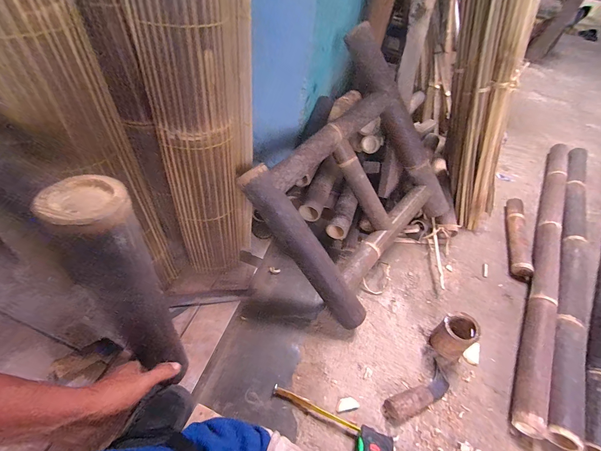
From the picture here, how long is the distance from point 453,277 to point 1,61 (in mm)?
1146

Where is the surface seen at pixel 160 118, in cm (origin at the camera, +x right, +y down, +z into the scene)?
(-24.8, -18.8, 48.1)

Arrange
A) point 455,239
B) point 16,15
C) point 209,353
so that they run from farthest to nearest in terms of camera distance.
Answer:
point 455,239, point 209,353, point 16,15

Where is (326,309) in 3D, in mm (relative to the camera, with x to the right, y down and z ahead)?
(74, 247, 808)

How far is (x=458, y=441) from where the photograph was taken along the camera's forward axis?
64.7 centimetres

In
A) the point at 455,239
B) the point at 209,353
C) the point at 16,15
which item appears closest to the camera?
the point at 16,15

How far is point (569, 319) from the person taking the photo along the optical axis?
2.585 feet

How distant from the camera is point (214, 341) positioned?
2.217 feet

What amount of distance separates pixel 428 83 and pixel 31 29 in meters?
1.379

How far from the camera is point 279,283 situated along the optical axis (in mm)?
850

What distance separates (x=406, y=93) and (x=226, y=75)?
30.66 inches

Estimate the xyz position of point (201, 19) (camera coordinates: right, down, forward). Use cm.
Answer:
(-14.5, -29.9, 39.8)

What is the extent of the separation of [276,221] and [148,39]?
1.289 feet

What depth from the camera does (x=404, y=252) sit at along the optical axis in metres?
0.978

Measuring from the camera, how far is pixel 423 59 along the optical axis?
3.949 ft

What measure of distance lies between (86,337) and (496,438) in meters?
0.991

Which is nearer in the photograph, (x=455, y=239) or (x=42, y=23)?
(x=42, y=23)

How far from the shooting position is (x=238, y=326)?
2.504ft

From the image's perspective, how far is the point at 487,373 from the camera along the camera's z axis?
749 millimetres

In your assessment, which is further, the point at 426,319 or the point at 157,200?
the point at 426,319

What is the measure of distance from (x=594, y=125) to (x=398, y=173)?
1807 millimetres

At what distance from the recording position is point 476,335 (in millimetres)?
693

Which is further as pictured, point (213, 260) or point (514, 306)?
point (514, 306)
